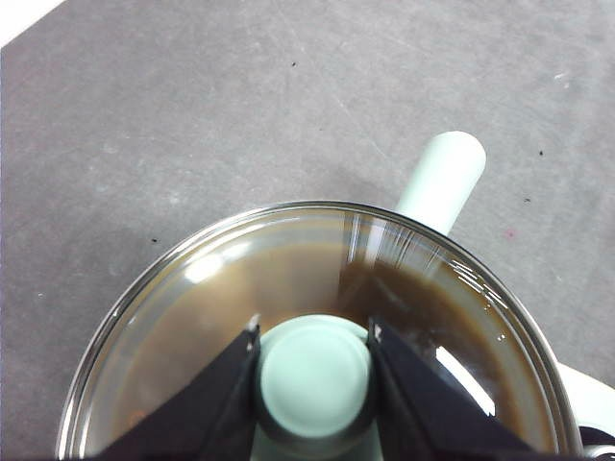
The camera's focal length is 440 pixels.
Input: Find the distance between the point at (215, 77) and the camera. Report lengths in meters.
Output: 0.430
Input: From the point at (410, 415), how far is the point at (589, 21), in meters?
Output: 0.532
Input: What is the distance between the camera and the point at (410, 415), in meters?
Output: 0.080
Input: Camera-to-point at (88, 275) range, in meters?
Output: 0.323
